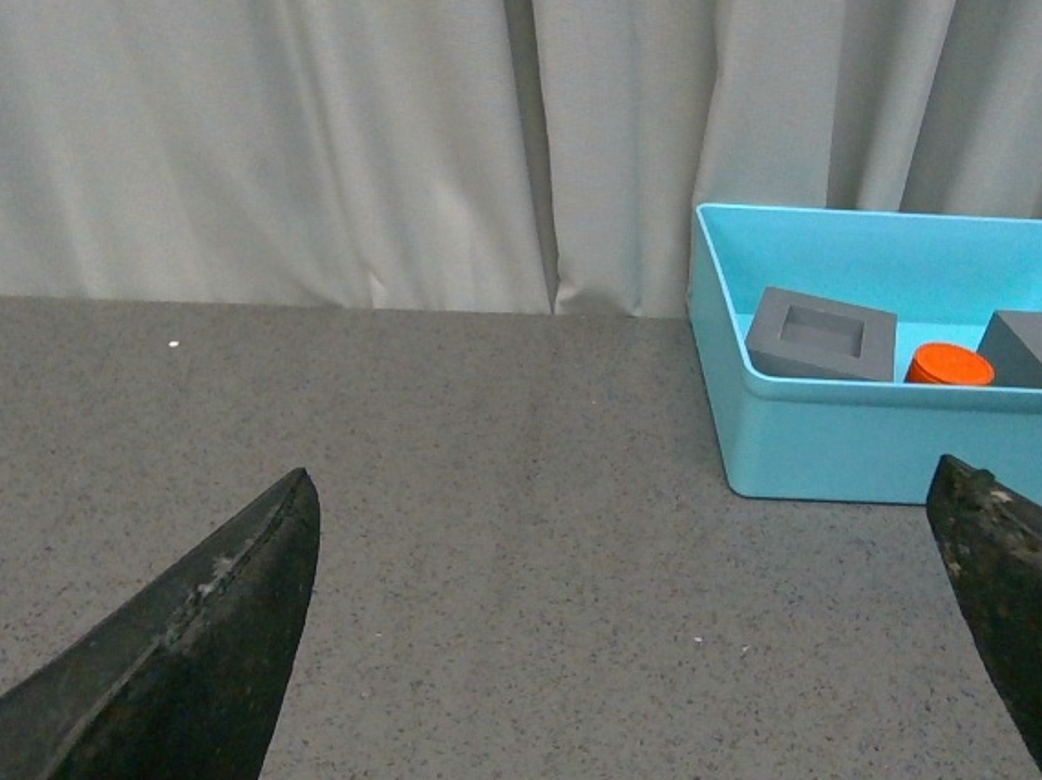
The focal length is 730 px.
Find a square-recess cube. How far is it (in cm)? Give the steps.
Pixel: (805, 337)
Edge pixels: (751, 328), (894, 344)
Size in the image = √((894 - 751)² + (344 - 328)²) = 144 px
Actual size ≈ 9.4 cm
Depth = focal length · actual size / size in the image = 730 · 9.4 / 144 = 47.7 cm
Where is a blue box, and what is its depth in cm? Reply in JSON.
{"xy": [799, 437], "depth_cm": 42.9}
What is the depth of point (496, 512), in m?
0.454
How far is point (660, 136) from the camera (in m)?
0.576
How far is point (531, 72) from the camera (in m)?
0.548
